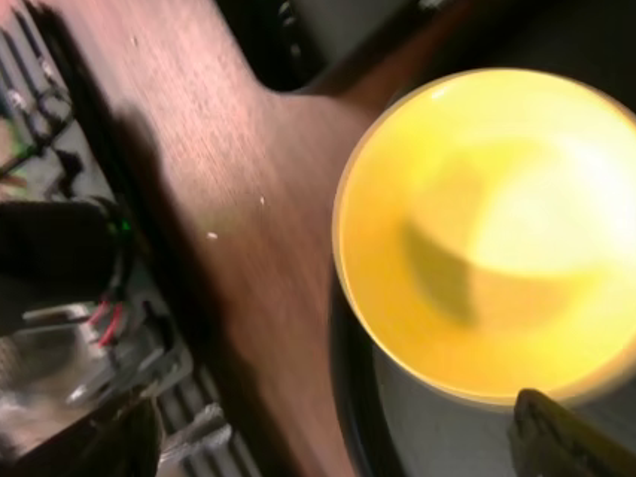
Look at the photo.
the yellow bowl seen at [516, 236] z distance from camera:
21.0 cm
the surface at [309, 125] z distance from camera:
26.4 cm
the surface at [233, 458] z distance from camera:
28.2 cm
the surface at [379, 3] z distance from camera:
23.9 cm
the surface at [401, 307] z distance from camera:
21.4 cm
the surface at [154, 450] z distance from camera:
9.5 cm
